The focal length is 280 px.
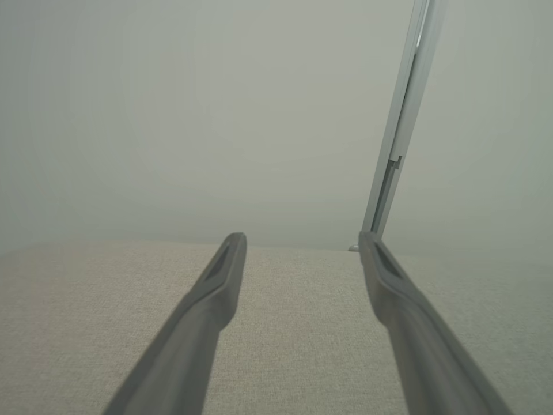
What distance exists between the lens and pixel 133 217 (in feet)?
2.273

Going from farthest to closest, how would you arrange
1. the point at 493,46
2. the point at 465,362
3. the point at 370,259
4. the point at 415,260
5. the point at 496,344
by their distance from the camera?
the point at 493,46 → the point at 415,260 → the point at 496,344 → the point at 370,259 → the point at 465,362

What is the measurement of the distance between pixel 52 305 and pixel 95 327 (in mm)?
68

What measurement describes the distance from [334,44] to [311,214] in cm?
39.3

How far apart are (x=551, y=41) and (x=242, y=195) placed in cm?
82.6

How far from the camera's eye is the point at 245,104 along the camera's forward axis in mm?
613

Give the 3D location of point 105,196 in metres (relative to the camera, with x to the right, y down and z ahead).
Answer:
(-0.379, -0.024, 0.667)

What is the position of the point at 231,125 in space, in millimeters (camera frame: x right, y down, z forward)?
(-98, -177, 629)

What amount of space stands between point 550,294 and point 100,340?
611 millimetres

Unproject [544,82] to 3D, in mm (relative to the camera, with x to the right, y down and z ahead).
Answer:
(660, -309, 613)

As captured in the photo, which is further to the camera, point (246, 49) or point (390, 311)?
point (246, 49)

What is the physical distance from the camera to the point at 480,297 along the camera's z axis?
1.230 feet

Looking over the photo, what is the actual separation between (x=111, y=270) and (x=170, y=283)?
89mm

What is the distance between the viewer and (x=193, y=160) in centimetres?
65.2

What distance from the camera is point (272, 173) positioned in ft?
2.224

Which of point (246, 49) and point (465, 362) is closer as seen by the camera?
point (465, 362)

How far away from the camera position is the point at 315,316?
12.54 inches

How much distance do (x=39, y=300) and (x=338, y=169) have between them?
575 mm

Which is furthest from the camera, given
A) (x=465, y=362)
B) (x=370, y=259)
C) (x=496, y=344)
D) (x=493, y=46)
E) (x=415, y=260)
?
(x=493, y=46)

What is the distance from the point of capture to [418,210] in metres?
0.751

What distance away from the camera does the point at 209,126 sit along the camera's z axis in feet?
2.053

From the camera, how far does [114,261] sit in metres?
0.409
